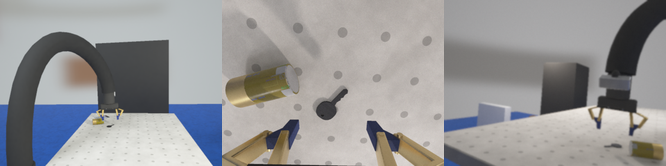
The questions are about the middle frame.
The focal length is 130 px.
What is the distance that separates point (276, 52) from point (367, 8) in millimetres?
106

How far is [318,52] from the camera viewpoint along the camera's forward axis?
0.460 feet

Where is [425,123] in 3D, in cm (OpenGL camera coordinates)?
(12.8, -5.6, -17.4)

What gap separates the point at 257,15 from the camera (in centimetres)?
12.7

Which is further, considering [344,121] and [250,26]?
[344,121]

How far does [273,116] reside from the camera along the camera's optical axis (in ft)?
0.541

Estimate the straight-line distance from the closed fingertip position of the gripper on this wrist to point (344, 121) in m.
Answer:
0.045

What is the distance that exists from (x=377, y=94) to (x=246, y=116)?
171mm

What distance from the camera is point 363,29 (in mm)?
134

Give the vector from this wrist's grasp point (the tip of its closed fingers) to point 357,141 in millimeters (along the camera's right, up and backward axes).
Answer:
(36, -42, -53)

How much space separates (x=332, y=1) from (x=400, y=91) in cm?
13.0

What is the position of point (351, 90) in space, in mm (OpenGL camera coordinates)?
(23, -9, -156)

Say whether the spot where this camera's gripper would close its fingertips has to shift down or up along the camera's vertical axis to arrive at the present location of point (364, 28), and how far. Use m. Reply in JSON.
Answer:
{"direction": "up", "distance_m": 0.101}

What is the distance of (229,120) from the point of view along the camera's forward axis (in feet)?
0.543

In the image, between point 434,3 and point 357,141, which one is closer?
point 434,3

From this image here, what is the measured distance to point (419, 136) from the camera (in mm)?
181

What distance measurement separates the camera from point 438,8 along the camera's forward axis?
129 mm

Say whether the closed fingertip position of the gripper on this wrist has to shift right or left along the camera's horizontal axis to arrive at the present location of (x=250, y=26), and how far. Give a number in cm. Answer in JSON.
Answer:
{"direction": "left", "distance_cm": 8.5}

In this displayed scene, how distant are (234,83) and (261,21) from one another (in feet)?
0.223

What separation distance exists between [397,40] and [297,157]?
0.681ft

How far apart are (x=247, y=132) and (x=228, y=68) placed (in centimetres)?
8.9

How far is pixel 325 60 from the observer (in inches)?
5.64

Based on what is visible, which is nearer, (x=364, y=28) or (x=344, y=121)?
(x=364, y=28)

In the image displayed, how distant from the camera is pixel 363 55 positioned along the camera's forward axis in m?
0.143

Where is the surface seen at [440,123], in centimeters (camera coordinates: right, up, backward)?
(15.0, -5.7, -17.5)
